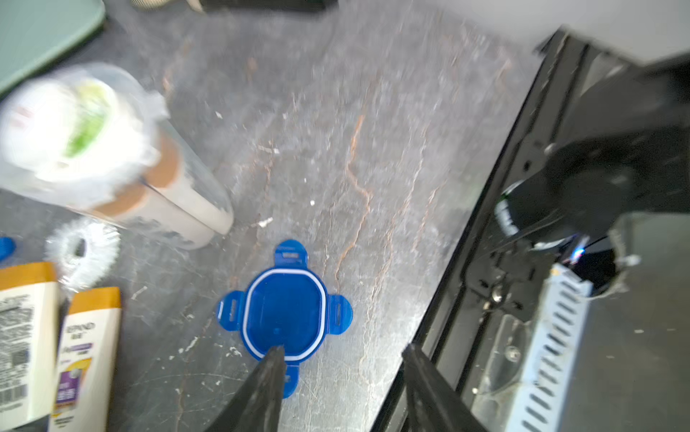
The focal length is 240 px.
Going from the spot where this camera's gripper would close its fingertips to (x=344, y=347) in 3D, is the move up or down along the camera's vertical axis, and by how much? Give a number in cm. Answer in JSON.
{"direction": "down", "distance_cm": 6.4}

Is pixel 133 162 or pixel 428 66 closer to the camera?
pixel 133 162

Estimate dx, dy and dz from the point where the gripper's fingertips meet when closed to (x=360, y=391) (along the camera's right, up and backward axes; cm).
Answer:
(1.6, -9.5, -12.1)

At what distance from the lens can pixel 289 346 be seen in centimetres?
22.3

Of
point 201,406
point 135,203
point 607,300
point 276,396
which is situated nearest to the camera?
point 276,396

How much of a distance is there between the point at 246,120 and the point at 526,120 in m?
0.358

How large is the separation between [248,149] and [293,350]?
214 millimetres

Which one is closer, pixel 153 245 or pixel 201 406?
pixel 201 406

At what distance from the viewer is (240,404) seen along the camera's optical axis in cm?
6.4

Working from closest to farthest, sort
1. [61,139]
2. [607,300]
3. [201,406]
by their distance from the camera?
[61,139] < [201,406] < [607,300]

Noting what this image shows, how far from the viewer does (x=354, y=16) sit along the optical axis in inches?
14.36

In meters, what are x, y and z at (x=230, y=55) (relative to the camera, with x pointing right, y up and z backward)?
(-0.156, 0.213, -0.336)

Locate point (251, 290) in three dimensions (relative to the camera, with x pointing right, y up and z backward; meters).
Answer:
(-0.089, -0.065, -0.234)

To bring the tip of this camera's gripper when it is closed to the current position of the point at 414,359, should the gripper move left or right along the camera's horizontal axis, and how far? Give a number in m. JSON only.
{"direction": "right", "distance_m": 0.025}

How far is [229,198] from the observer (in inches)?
10.41

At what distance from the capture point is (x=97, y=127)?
0.126 m

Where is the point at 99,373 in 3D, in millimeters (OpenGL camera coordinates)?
(-201, -120, -198)

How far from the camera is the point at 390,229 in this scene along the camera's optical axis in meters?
0.263

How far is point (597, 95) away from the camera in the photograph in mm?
162

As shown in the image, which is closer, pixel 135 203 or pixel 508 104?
pixel 135 203

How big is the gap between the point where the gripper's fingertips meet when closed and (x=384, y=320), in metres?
0.151

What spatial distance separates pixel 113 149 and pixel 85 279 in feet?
0.605

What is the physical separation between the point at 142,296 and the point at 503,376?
349 mm

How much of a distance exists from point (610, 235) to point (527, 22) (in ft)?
1.075

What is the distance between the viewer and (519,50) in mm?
350

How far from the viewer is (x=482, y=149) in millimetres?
296

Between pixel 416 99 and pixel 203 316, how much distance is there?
1.124 feet
